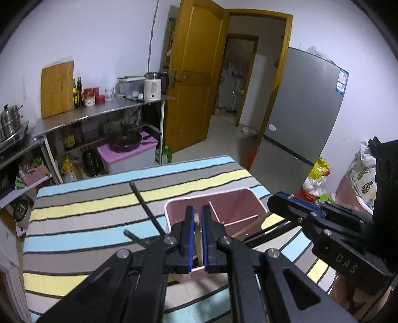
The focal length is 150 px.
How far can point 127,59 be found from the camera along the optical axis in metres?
1.079

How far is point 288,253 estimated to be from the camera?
283 mm

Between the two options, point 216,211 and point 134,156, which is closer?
point 216,211

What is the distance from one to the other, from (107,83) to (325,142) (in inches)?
73.92

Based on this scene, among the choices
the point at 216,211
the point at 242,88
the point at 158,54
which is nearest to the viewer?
the point at 216,211

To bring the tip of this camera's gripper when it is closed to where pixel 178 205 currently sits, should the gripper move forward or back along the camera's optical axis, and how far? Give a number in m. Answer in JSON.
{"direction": "forward", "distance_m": 0.086}

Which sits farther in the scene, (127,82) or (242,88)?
(242,88)

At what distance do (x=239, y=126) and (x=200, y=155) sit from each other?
1605mm

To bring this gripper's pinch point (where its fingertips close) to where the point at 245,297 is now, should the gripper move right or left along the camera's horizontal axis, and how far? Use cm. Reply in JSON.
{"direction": "right", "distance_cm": 1.9}

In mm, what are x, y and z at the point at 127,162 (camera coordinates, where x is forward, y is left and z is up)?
(1216, 591, 69)

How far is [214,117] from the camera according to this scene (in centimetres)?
330.0

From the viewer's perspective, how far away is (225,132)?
2.659 m

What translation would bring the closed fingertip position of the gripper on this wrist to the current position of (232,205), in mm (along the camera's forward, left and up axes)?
(129, -63, -26)

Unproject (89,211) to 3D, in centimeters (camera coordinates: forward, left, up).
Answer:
(30.4, 26.9, -10.1)

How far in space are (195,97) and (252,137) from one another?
153.0 cm

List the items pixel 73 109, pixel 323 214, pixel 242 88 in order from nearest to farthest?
pixel 323 214, pixel 73 109, pixel 242 88

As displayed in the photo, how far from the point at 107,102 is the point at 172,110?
2.208 ft

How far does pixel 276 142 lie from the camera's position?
3.480ft

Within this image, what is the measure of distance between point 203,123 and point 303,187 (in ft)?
4.841

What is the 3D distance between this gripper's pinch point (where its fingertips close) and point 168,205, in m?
0.087

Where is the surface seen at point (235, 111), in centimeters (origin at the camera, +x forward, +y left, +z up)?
(382.2, -104.9, 158.3)

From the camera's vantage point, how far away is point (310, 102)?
0.758 metres

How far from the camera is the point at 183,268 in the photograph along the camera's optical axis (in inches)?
2.64

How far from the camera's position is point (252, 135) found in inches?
104.76

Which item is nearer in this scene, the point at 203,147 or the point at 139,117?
the point at 139,117

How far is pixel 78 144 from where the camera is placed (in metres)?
1.035

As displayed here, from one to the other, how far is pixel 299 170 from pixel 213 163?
2.814 feet
